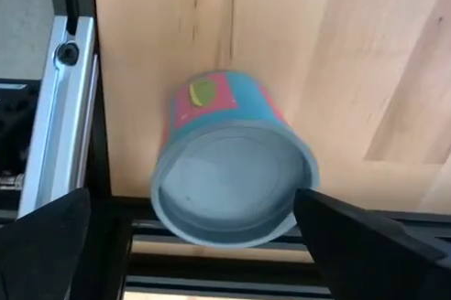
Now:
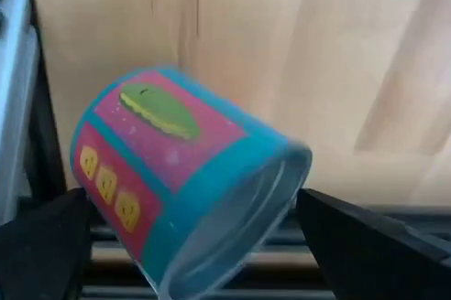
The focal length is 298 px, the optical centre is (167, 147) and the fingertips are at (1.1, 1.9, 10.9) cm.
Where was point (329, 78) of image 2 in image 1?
[343, 94]
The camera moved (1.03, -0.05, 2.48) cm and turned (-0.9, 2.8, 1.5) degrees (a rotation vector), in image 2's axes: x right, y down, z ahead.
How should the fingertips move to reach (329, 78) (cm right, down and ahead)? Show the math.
In image 1: (343, 94)
Lens distortion: small
Corrected for the turn = (343, 94) rotated by (0.9, -2.8, -1.5) degrees = (323, 86)
Parallax in y = 86 - 78 = 8 px, too small to triangulate
Depth ~ 13.4 cm
Right of the camera ~ 7.4 cm
Down from the camera ~ -3.2 cm
From the fingertips = (right, down, depth) - fingertips = (7.4, -3.2, 13.4) - (1.1, 1.9, 10.9) = (6.3, -5.1, 2.5) cm
Would closing now pinch that exact spot? no
